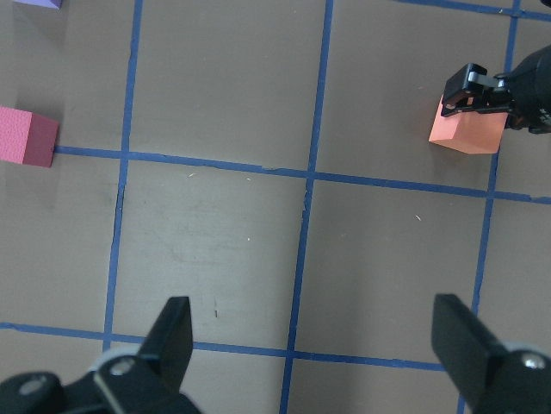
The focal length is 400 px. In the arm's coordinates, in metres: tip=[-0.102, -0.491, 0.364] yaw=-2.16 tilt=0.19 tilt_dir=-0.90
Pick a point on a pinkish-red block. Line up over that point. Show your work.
Pinkish-red block: pixel (27, 133)
Spot straight below the gripper: (282, 228)
Offset right in the picture ≈ -0.287 m
Offset up in the picture ≈ 0.116 m
Picture right, in the arm's axes = (cos(yaw), sin(yaw)) = (cos(-2.16), sin(-2.16)) = (-0.556, -0.831)
Picture up, in the arm's axes = (-sin(yaw), cos(yaw)) = (0.831, -0.556)
Move = offset right * picture right + offset up * picture up = -0.287 * (-0.556, -0.831) + 0.116 * (0.831, -0.556) = (0.256, 0.174) m
New position = tip + move = (-0.102, -0.491) + (0.256, 0.174) = (0.154, -0.317) m
Length of the move = sqrt(0.256^2 + 0.174^2) = 0.310 m
Lined up to begin with (within 0.02 m)? 0.310 >= 0.02, so no
